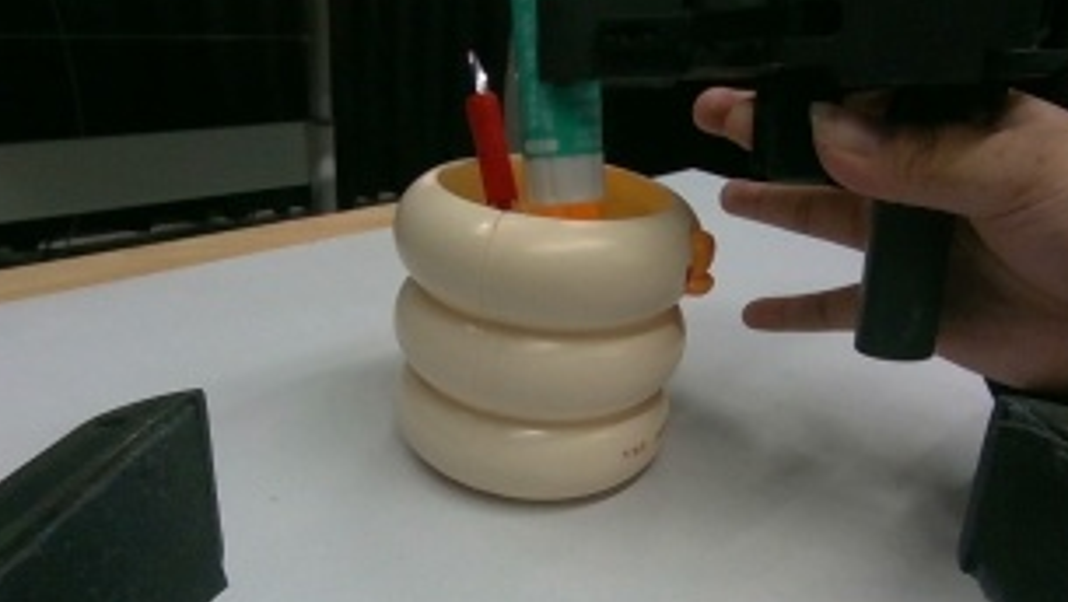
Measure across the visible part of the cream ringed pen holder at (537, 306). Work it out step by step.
Real size ≈ 9.7 cm
Edge pixels: (398, 326), (685, 340)
Apparent size = √((685 - 398)² + (340 - 326)²) = 287 px
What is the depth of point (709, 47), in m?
0.195
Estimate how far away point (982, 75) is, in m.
0.180
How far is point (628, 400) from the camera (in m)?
0.250
